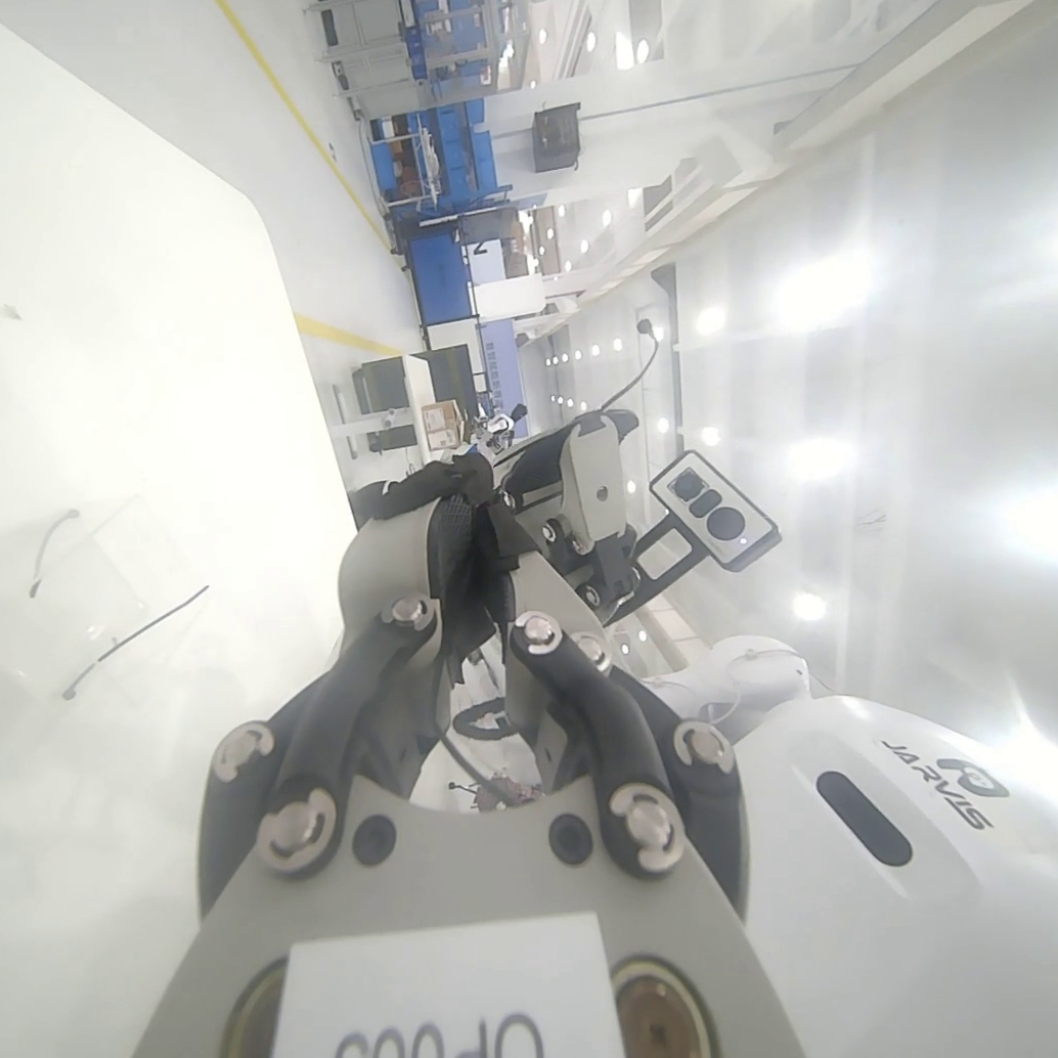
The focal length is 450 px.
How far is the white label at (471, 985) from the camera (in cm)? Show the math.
Real size: about 3.4 cm
Edges: (285, 985), (610, 985)
Size in pixels = 610 - 285 = 325 px
Depth = focal length * real size / size in pixels = 450 * 3.4 / 325 = 4.7 cm
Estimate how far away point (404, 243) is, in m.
5.428
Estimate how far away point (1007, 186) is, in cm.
290.1
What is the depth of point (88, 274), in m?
0.330
